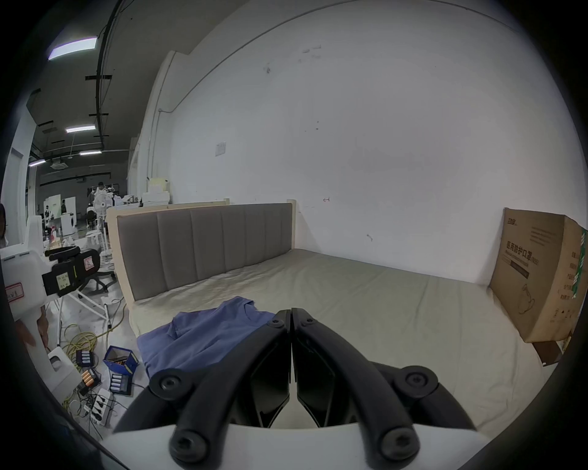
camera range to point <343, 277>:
86.4 cm
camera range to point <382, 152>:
92.7 cm
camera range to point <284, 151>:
134.0 cm
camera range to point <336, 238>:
121.3 cm
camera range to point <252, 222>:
99.6 cm
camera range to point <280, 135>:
132.9 cm
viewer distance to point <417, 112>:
71.8 cm
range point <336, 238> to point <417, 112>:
104.4 cm
